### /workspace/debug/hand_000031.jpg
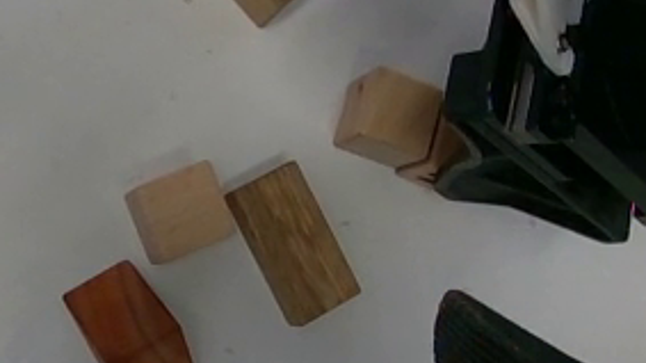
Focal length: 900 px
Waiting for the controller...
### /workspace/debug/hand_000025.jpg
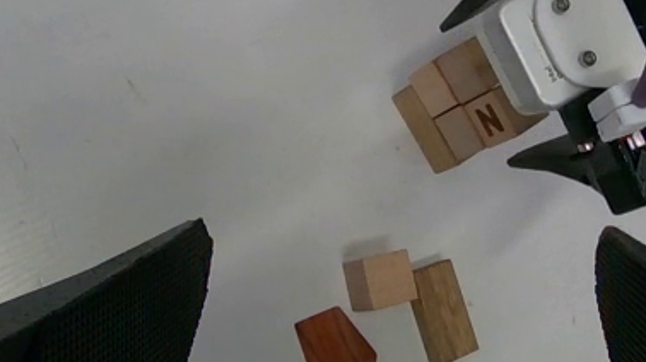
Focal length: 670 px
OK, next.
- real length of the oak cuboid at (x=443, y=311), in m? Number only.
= 0.061
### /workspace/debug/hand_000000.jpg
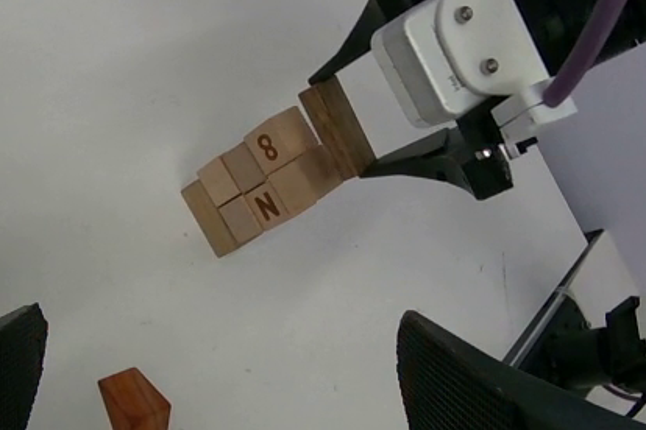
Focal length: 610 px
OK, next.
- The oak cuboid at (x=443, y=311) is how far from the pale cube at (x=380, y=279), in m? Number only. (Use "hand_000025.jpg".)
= 0.055
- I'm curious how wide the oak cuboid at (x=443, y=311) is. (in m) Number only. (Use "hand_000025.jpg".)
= 0.033
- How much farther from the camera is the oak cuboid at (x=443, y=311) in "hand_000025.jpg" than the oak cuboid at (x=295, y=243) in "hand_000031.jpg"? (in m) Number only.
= 0.059
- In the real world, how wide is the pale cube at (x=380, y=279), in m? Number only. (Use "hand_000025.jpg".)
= 0.040
